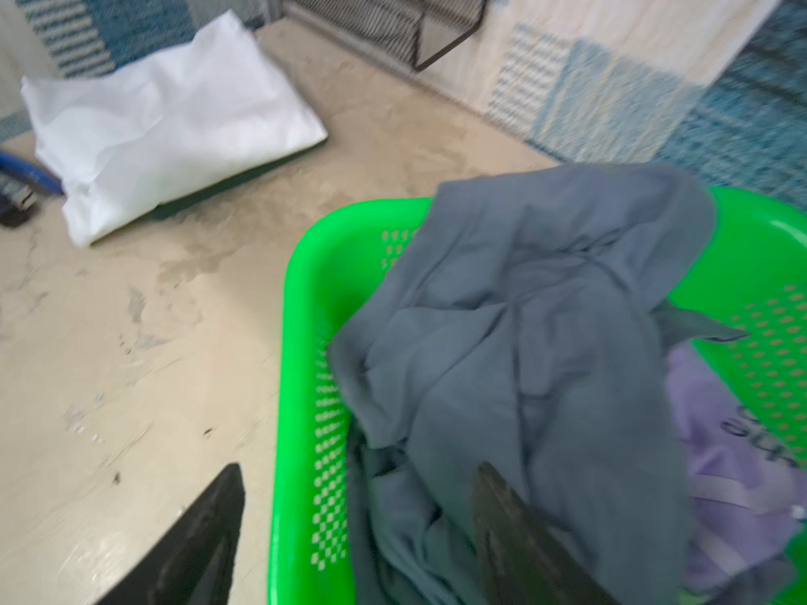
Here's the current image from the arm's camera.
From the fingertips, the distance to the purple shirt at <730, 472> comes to 23.0 cm.
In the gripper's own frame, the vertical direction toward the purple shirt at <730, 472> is down.
